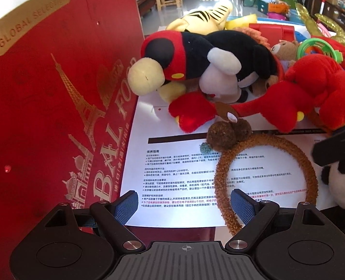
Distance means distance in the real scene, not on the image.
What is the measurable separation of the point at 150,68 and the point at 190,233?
0.162 meters

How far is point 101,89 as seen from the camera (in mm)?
172

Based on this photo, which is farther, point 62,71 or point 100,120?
point 100,120

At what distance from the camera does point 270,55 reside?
0.613ft

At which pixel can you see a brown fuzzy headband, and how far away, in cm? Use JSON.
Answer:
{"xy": [265, 162], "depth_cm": 18.2}

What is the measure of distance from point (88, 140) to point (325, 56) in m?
0.253

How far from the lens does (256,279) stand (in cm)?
3.6

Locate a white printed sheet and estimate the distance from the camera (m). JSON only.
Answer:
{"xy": [185, 176], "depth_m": 0.193}

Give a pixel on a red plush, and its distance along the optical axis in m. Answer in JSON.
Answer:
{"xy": [322, 92], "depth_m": 0.126}

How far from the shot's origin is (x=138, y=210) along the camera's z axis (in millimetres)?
180

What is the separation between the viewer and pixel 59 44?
0.101m

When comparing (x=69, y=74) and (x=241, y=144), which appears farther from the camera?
(x=241, y=144)

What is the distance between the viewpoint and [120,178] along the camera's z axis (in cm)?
20.5

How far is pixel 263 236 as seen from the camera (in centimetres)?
6.4

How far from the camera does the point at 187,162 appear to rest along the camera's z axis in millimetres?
202

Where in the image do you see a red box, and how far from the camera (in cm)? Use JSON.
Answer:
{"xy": [57, 111], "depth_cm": 10.9}

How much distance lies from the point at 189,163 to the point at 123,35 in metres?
0.195

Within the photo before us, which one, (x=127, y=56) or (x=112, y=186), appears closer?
(x=112, y=186)

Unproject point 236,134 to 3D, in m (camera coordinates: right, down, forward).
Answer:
(0.069, -0.007, 0.189)

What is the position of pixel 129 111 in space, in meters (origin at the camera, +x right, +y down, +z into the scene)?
(-0.061, -0.041, 0.247)

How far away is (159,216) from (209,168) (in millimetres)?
74
